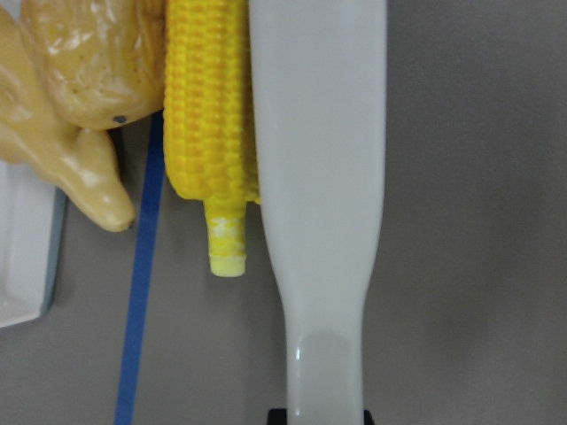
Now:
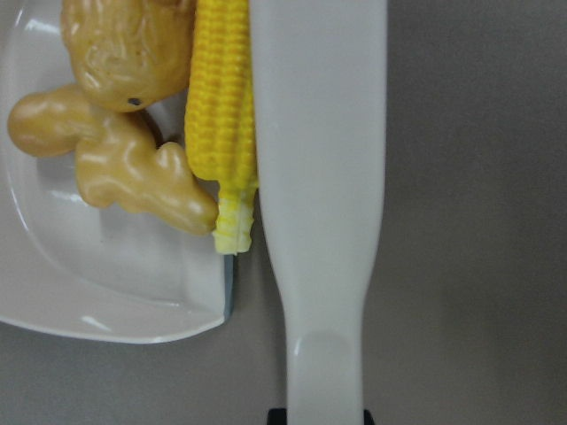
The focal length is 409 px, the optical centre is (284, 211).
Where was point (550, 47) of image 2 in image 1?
hidden
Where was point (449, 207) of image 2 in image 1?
hidden
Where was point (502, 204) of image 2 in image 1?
hidden
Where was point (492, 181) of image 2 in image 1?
hidden
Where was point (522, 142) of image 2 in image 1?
hidden
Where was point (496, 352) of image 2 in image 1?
hidden
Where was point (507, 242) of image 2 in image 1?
hidden
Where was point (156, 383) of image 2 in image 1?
out of view
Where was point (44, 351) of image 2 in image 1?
out of view
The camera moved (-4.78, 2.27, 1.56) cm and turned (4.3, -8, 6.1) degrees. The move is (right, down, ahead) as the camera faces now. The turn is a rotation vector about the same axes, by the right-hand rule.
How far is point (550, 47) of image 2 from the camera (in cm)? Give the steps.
Same point in image 1: hidden, so can't triangulate
Depth ≈ 16.4 cm
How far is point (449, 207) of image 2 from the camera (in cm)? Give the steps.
Same point in image 1: hidden, so can't triangulate
Depth ≈ 18.0 cm
